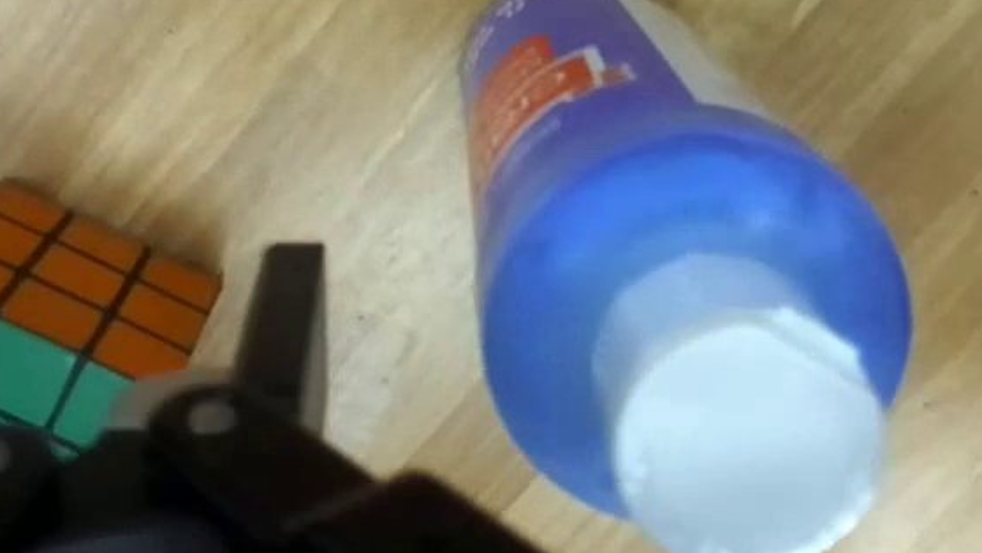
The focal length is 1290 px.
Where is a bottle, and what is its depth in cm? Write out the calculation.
Position in the image: (692, 217)
Endpoints: (510, 438), (797, 135)
Apparent size = √((797 - 510)² + (438 - 135)²) = 417 px
Real size ≈ 4.8 cm
Distance = focal length × real size / apparent size = 1290 × 4.8 / 417 = 14.8 cm
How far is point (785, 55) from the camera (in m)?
0.276
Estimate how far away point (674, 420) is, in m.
0.123
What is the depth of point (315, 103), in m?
0.279
